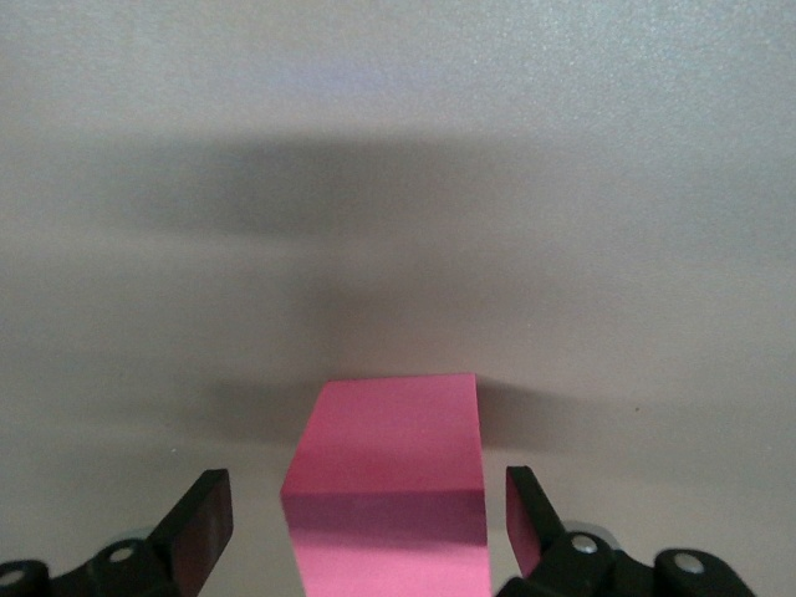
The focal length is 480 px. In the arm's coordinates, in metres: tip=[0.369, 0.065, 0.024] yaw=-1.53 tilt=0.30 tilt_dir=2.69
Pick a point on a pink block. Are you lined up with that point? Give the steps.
Pink block: pixel (382, 490)
Going straight down, the gripper lands at: (369, 475)
Offset right in the image ≈ 0.011 m
Offset up in the image ≈ 0.023 m (as if seen from straight overhead; perspective puts the point's pixel below the landing spot)
Image right, in the arm's axes = (cos(yaw), sin(yaw)) = (cos(-1.53), sin(-1.53)) = (0.041, -0.999)
Image up, in the arm's axes = (-sin(yaw), cos(yaw)) = (0.999, 0.041)
Move = offset right × image right + offset up × image up = 0.011 × (0.041, -0.999) + 0.023 × (0.999, 0.041) = (0.023, -0.010) m
New position = tip + move = (0.369, 0.065) + (0.023, -0.010) = (0.392, 0.055) m
Length of the move = √(0.023² + (-0.010)²) = 0.025 m
Lined up (within 0.02 m)? 0.025 ≥ 0.02, so no
